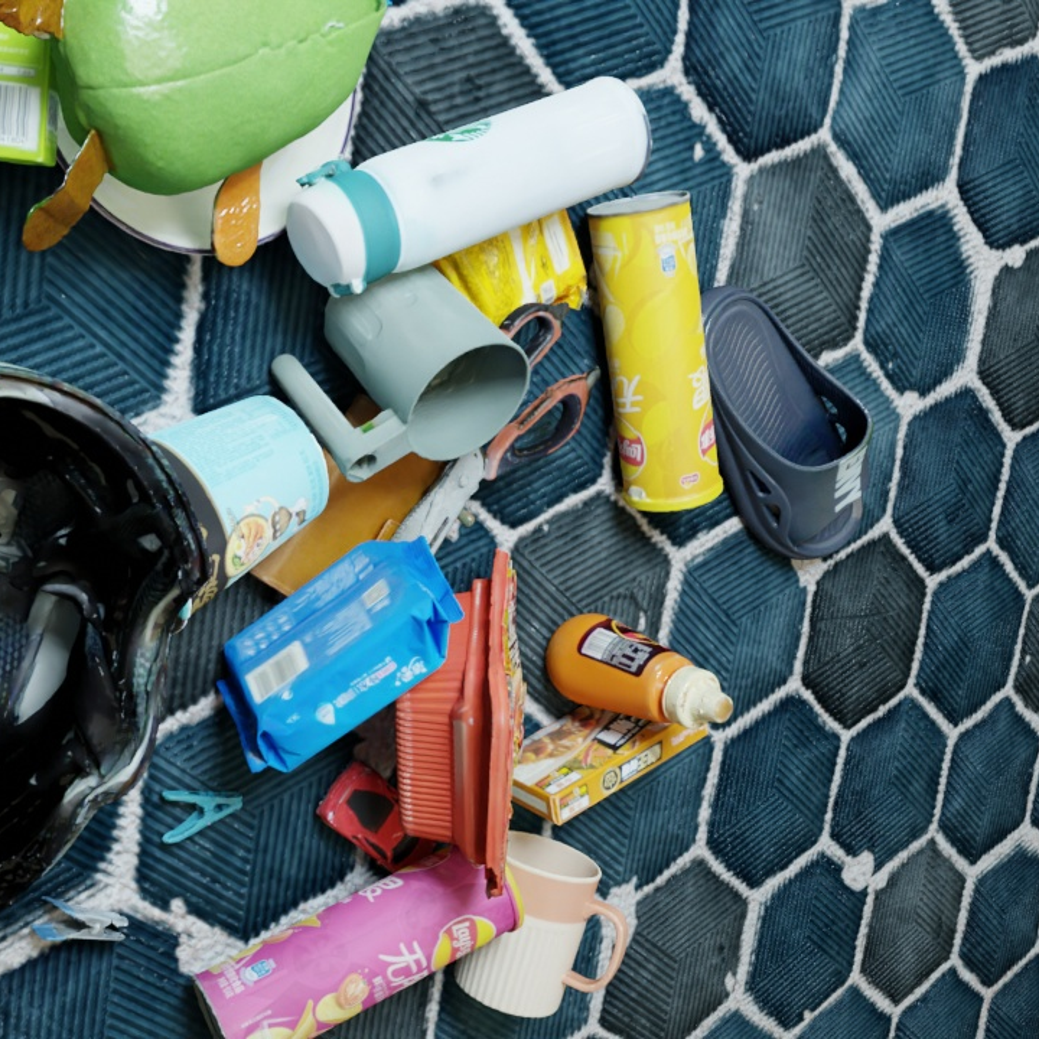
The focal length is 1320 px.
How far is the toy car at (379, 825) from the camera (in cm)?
89.1
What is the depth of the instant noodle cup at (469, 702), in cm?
83.3
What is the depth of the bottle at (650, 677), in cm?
91.8
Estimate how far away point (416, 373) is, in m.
0.729
